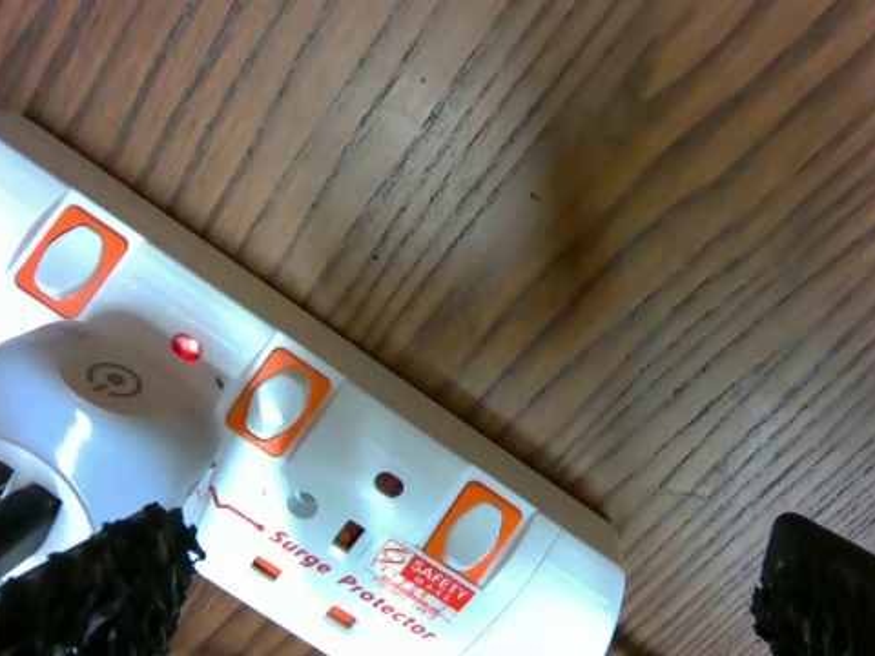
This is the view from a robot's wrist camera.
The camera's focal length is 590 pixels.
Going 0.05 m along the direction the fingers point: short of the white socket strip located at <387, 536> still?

no

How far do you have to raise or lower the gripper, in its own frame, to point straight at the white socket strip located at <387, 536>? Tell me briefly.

It's 0.03 m down in the gripper's frame.

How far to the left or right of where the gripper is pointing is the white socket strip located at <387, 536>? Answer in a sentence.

The sideways correction needed to align the end effector with the white socket strip located at <387, 536> is 0.02 m to the left.

